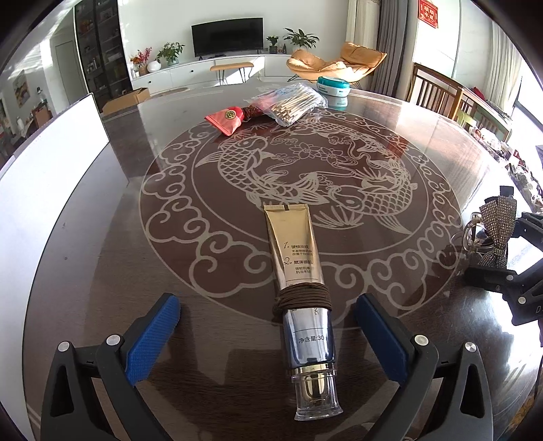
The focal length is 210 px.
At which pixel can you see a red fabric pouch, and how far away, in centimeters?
(226, 117), 22.9 centimeters

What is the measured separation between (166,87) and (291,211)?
334.9 cm

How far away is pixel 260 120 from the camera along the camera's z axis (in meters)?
0.27

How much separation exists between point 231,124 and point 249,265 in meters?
0.19

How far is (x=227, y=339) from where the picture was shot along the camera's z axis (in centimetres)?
10.5

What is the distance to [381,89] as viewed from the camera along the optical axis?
168.7 centimetres

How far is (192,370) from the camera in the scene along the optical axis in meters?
0.09

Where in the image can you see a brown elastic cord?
(302, 297)

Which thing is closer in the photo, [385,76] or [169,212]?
[169,212]

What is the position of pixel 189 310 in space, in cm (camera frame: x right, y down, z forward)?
(-4.7, 4.5, 11.4)

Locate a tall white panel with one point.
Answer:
(41, 163)

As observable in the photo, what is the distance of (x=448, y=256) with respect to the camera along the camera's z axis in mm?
135

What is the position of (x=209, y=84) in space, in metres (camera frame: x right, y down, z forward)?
(-0.814, -2.110, 2.300)

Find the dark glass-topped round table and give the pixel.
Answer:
(102,237)

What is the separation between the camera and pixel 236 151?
212mm

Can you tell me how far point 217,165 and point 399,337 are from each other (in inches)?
7.96

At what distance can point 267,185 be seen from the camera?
17.8 cm

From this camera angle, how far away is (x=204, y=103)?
0.33 meters

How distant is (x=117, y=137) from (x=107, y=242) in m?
0.26

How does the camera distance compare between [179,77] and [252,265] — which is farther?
[179,77]
